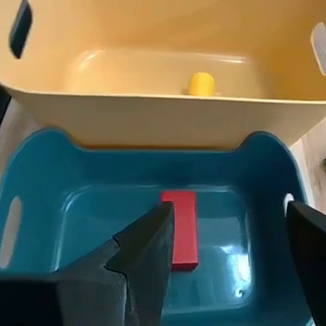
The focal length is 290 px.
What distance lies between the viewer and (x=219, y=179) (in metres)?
0.28

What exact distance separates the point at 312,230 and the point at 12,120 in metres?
0.32

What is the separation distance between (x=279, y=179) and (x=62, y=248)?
0.615 feet

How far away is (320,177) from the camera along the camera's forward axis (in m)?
0.29

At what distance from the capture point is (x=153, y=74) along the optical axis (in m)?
0.35

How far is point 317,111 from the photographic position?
7.81 inches

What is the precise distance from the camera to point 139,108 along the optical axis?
0.20 m

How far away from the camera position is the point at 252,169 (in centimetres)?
25.4

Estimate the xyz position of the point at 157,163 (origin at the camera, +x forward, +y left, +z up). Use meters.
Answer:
(0.260, 0.004, 0.000)

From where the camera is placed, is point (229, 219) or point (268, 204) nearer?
point (268, 204)

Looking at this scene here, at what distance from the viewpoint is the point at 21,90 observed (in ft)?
0.62

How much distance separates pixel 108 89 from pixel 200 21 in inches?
5.08

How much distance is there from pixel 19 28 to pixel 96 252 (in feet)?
0.80

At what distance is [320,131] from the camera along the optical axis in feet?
1.04

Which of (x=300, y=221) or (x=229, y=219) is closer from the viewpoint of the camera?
(x=300, y=221)

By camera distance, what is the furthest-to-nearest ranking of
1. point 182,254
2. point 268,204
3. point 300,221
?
point 268,204
point 182,254
point 300,221

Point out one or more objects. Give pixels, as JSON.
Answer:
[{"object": "red block", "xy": [180, 229]}]

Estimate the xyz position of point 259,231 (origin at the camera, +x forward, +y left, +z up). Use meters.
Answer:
(0.256, -0.088, -0.062)
